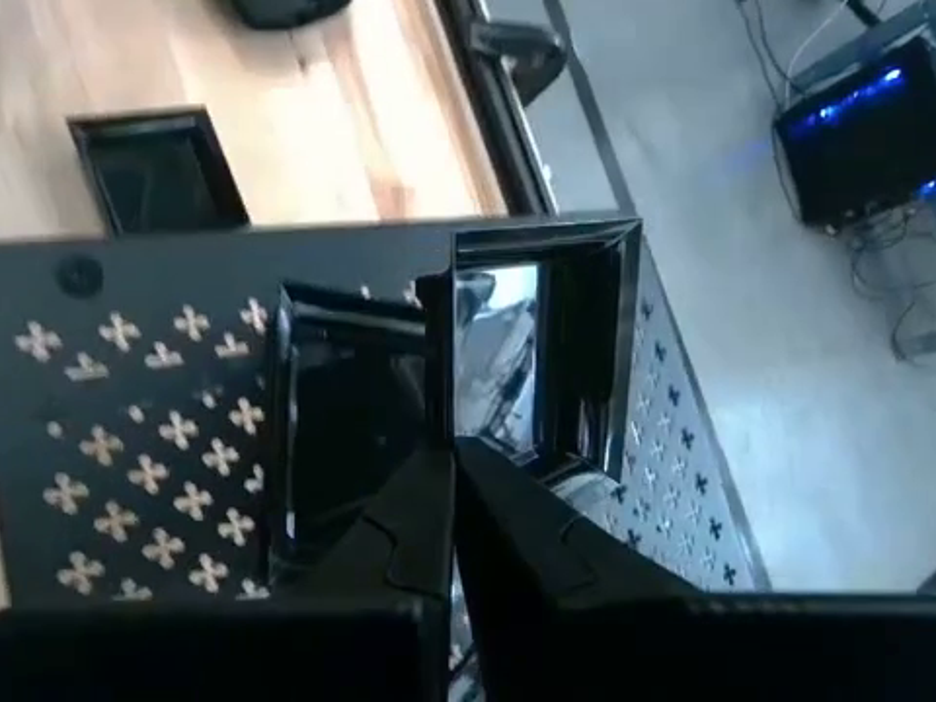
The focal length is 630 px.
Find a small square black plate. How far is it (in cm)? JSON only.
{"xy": [149, 153], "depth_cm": 28.3}
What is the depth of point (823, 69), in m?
2.407
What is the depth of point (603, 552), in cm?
6.5
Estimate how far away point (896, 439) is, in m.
2.251
